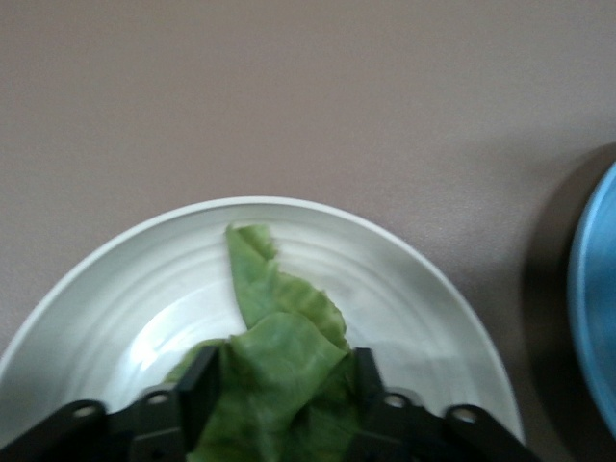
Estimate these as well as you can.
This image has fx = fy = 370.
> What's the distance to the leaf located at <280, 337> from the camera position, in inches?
That's 5.4 in.
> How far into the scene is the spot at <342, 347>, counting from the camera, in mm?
About 142 mm.
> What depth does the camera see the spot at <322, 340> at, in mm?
136 mm.
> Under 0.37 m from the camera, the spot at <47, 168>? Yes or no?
yes
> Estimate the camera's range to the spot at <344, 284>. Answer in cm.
About 15.9 cm.
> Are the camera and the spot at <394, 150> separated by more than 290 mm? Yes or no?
no
